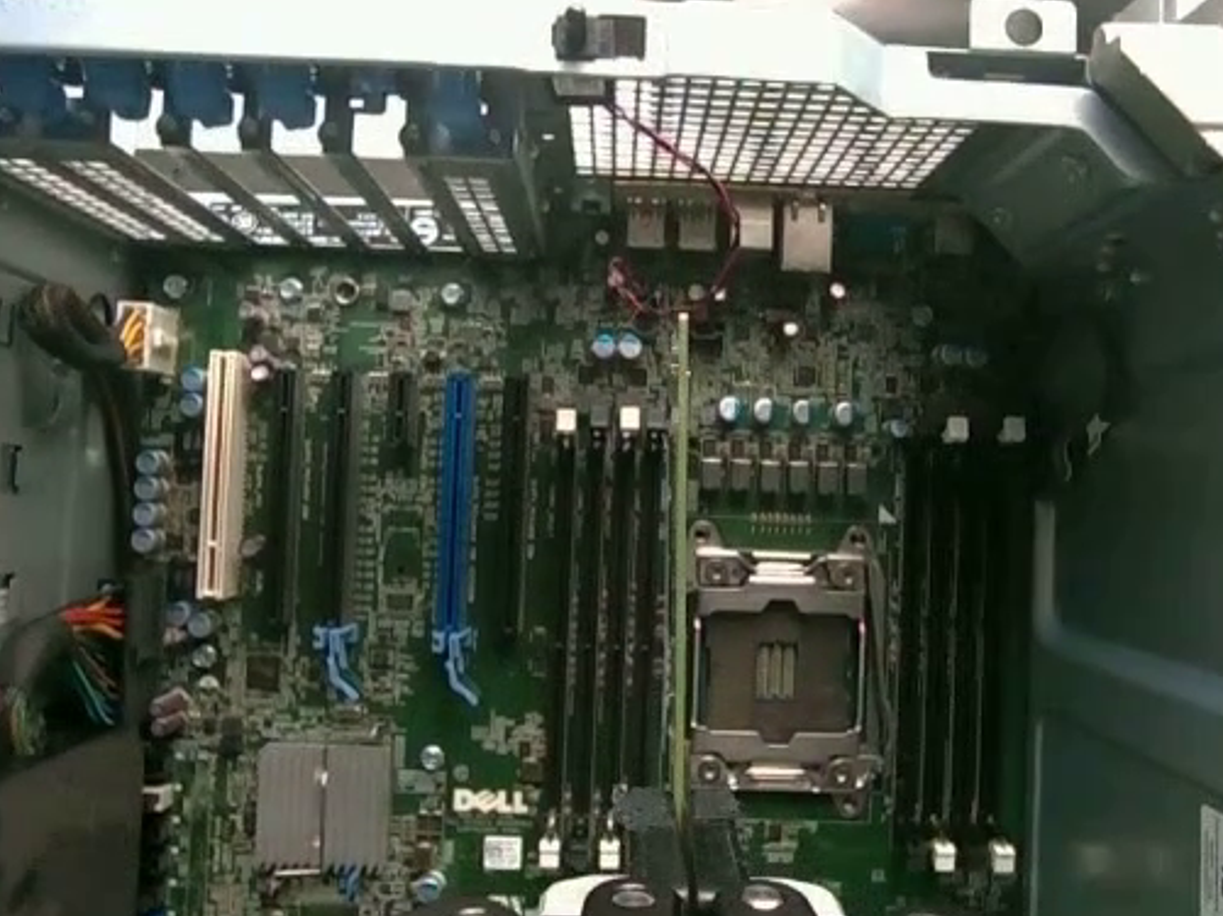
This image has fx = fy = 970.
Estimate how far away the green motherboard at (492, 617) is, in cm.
34.4
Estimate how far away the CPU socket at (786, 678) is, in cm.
34.0
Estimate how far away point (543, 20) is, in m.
0.201
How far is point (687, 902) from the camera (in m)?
0.103
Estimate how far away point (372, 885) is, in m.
0.339
